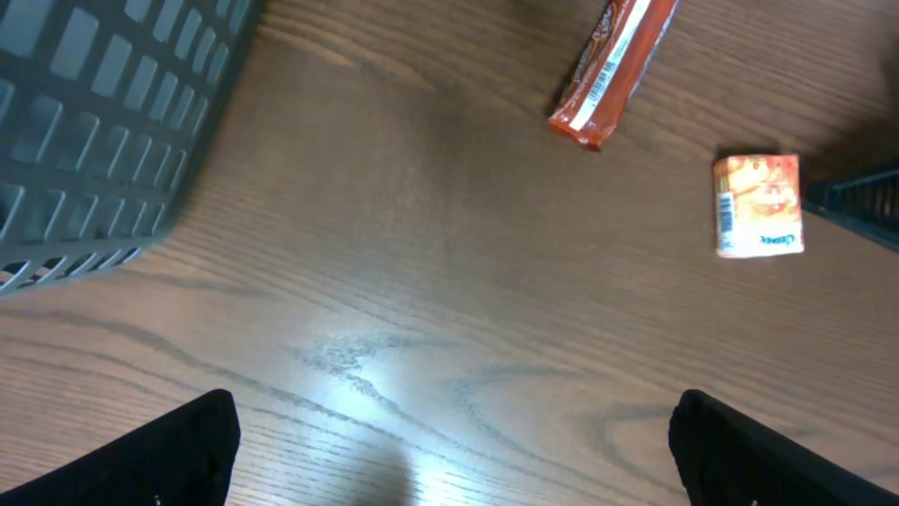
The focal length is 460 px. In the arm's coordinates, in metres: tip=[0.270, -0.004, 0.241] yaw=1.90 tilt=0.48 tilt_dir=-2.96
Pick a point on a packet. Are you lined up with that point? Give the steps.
Packet: pixel (628, 33)
Where the gripper would land: (425, 302)
Gap right in the image ≈ 0.143 m
Gap up in the image ≈ 0.196 m
Image right, in the arm's axes = (cos(yaw), sin(yaw)) = (cos(1.90), sin(1.90)) = (-0.323, 0.946)
Image up, in the arm's axes = (-sin(yaw), cos(yaw)) = (-0.946, -0.323)
Move = gap right * image right + gap up * image up = 0.143 * (-0.323, 0.946) + 0.196 * (-0.946, -0.323) = (-0.232, 0.072) m
Goal = tip + move = (0.270, -0.004) + (-0.232, 0.072) = (0.038, 0.068) m
Distance to move = sqrt((-0.232)^2 + 0.072^2) = 0.243 m
Lined up (within 0.02 m)? 0.243 >= 0.02, so no
